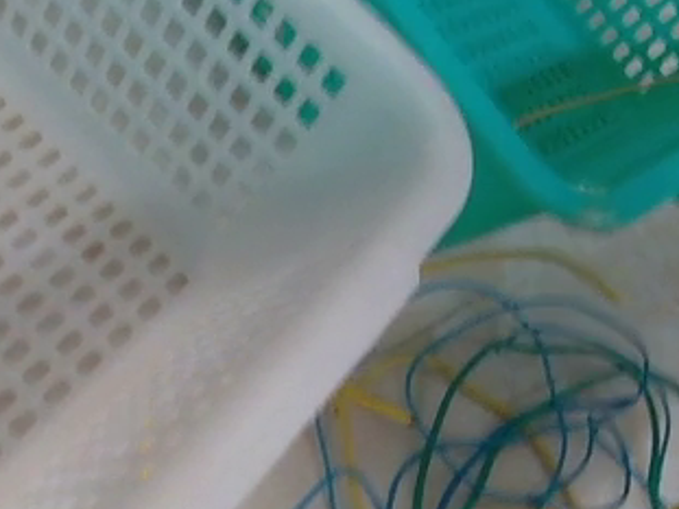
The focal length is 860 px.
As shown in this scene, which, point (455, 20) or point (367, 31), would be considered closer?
point (367, 31)

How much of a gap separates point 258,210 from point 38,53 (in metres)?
0.100

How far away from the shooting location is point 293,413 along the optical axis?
184mm

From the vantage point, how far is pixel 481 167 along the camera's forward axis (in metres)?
0.291

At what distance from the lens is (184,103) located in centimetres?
29.0

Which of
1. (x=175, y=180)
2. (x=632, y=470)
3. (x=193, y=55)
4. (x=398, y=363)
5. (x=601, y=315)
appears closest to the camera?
(x=193, y=55)

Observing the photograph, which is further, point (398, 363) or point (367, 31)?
point (398, 363)

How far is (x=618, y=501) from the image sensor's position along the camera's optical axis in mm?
369

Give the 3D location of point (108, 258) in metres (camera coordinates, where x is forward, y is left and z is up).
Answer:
(0.301, 0.083, -0.001)

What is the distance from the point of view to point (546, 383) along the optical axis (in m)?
0.381

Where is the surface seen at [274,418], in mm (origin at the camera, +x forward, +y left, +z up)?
(181, 14, -35)

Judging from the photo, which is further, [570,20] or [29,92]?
[570,20]

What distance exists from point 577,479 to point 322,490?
0.390 ft

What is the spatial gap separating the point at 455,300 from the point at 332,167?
0.132 meters

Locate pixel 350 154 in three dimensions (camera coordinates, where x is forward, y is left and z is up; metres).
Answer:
(0.260, -0.002, 0.029)

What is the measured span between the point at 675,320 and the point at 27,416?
315mm

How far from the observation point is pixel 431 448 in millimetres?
333

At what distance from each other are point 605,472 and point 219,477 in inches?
9.81

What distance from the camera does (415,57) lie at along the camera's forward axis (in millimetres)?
269

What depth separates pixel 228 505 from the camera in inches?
6.58

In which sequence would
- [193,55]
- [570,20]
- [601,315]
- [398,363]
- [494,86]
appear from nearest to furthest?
1. [193,55]
2. [398,363]
3. [601,315]
4. [494,86]
5. [570,20]

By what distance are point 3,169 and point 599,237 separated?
0.284m

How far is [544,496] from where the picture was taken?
0.350m
